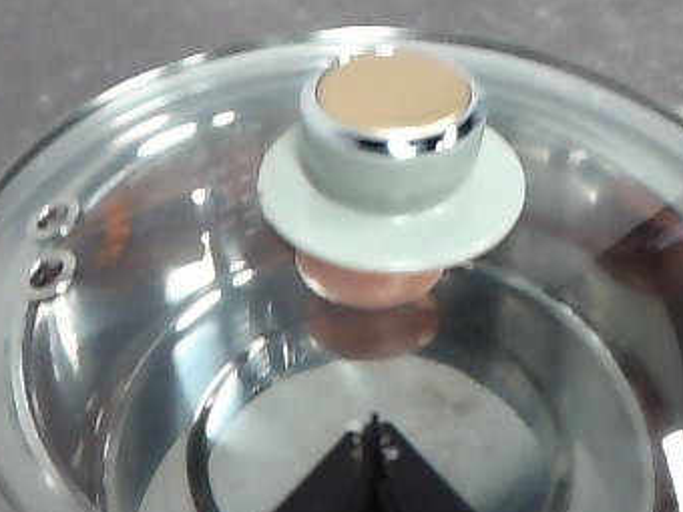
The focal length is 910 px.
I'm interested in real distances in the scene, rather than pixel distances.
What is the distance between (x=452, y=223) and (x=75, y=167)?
0.455 ft

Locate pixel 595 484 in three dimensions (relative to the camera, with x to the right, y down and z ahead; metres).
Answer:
(0.089, 0.080, 0.314)

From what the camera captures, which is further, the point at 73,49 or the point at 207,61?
the point at 73,49

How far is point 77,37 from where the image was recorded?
0.61 m

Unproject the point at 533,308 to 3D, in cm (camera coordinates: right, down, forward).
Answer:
(7.2, 2.0, 33.8)

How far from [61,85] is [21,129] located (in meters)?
0.05

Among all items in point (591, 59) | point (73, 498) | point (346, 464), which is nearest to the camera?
point (346, 464)

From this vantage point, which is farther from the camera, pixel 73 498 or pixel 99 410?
pixel 99 410

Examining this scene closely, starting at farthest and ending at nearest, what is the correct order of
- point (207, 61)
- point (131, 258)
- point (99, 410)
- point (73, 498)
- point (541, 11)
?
1. point (541, 11)
2. point (207, 61)
3. point (131, 258)
4. point (99, 410)
5. point (73, 498)

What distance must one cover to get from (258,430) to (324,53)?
0.14 m

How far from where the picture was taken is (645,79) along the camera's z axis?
56.4 centimetres

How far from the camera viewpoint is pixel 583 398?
32.9cm

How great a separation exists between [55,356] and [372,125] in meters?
0.11

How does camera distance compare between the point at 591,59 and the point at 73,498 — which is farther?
the point at 591,59

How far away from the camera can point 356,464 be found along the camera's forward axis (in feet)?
0.37

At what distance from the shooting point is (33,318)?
0.26 metres

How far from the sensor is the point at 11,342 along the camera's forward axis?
0.826 ft

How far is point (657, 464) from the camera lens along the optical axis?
0.969ft

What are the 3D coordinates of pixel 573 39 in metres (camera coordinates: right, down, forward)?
(0.153, -0.143, 0.598)

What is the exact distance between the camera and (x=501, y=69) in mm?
341

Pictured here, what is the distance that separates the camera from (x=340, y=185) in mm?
224

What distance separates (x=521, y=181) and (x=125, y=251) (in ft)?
0.44

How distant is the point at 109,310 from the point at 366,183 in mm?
107
